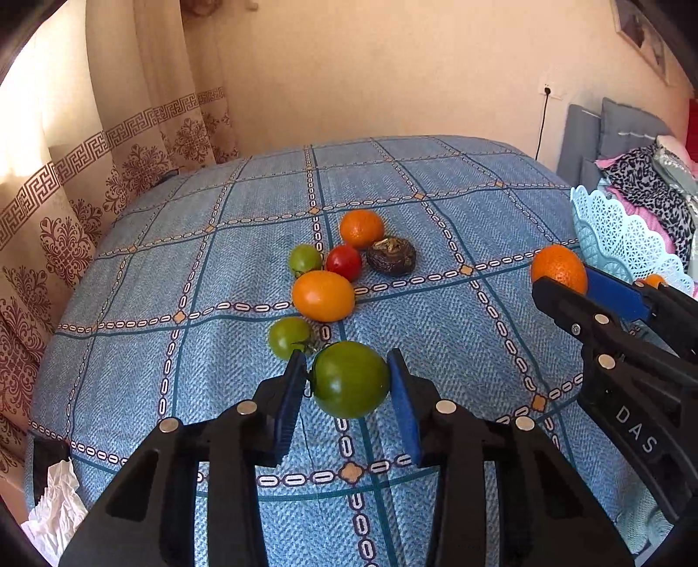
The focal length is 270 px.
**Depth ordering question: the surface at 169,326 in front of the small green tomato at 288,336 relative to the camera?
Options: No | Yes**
No

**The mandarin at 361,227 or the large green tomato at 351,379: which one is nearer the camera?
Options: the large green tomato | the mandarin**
the large green tomato

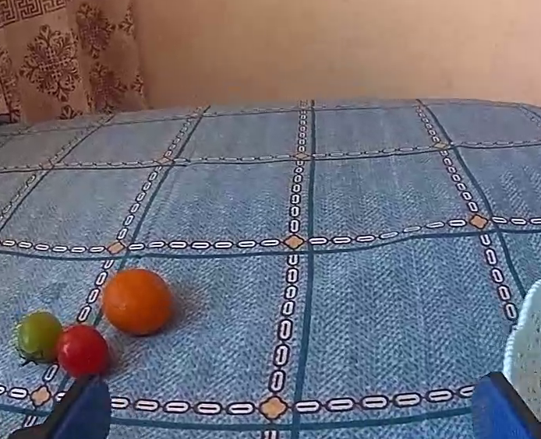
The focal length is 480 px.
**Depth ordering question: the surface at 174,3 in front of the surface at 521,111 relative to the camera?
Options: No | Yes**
No

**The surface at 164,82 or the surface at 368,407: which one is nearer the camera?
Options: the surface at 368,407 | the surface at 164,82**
the surface at 368,407

